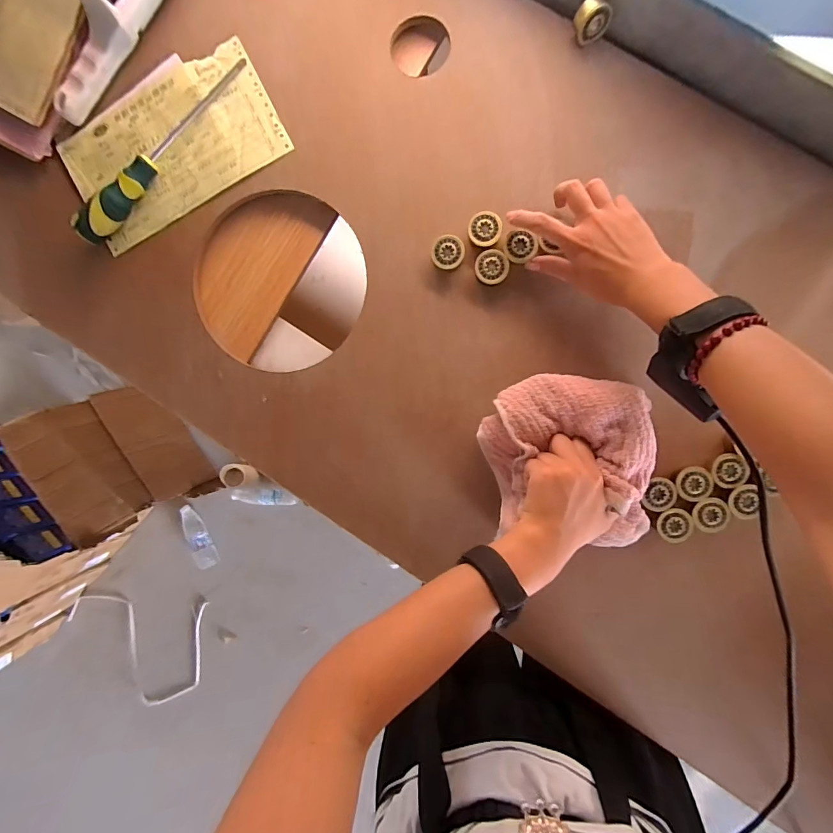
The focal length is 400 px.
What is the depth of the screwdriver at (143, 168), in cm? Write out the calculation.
Opposite edges: (76, 232), (246, 62)
Real span across the view: about 25.8 cm
Span in the image = sqrt((246 - 76)^2 + (232 - 62)^2) = 240 px
Distance from the camera = focal length * real span / span in the image = 400 * 25.8 / 240 = 43.0 cm
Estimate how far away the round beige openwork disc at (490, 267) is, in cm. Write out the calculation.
Opposite edges: (492, 248), (492, 286)
Real span across the view: about 3.8 cm
Span in the image = 286 - 248 = 38 px
Distance from the camera = focal length * real span / span in the image = 400 * 3.8 / 38 = 40.0 cm
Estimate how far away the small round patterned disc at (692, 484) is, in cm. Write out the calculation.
Opposite edges: (675, 484), (714, 484)
Real span across the view: about 3.9 cm
Span in the image = 714 - 675 = 39 px
Distance from the camera = focal length * real span / span in the image = 400 * 3.9 / 39 = 40.0 cm
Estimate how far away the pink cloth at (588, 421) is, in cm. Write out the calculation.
Opposite edges: (477, 439), (656, 440)
Real span across the view: about 17.4 cm
Span in the image = sqrt((656 - 477)^2 + (440 - 439)^2) = 179 px
Distance from the camera = focal length * real span / span in the image = 400 * 17.4 / 179 = 38.9 cm
